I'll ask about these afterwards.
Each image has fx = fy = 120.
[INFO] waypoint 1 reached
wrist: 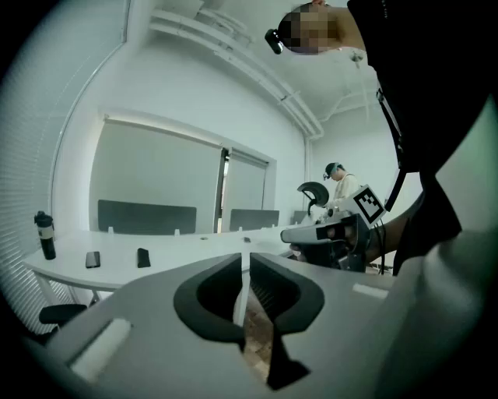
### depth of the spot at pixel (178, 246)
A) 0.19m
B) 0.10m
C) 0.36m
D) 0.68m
D

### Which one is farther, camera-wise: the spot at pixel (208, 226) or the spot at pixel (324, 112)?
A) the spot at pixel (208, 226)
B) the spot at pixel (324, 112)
B

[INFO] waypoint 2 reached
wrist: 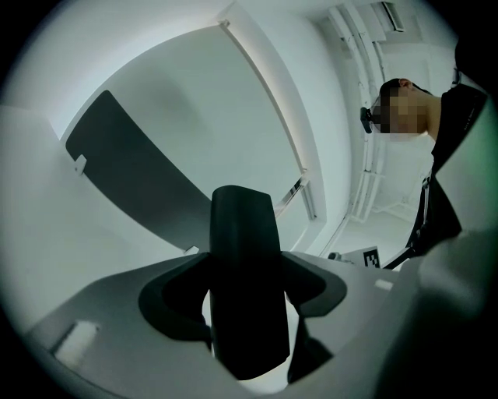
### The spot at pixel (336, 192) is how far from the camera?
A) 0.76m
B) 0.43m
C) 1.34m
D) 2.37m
C

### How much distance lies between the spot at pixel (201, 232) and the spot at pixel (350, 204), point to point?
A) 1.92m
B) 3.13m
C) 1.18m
B

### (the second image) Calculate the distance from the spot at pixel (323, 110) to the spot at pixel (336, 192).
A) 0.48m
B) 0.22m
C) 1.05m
C

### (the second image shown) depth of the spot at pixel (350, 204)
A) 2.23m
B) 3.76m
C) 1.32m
A

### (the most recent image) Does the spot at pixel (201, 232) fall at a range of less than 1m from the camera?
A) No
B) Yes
B

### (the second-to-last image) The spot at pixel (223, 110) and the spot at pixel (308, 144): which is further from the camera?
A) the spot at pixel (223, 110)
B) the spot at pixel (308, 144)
B

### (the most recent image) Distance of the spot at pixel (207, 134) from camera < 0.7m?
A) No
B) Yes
B

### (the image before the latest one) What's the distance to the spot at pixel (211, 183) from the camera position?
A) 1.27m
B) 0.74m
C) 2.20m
A

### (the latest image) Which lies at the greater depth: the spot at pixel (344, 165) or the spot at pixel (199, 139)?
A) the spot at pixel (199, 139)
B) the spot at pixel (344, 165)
B

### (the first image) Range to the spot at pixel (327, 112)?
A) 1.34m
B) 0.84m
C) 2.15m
C

